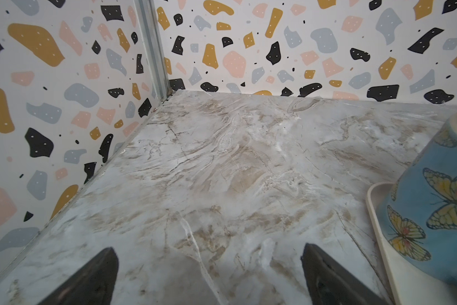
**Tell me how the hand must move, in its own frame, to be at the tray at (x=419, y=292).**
6.7 inches right; 3.0 inches down; 1.0 inches forward

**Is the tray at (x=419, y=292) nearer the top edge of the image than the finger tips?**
no

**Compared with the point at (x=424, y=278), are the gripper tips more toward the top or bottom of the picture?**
top

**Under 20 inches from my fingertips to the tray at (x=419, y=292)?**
yes

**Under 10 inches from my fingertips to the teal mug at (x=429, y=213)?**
yes

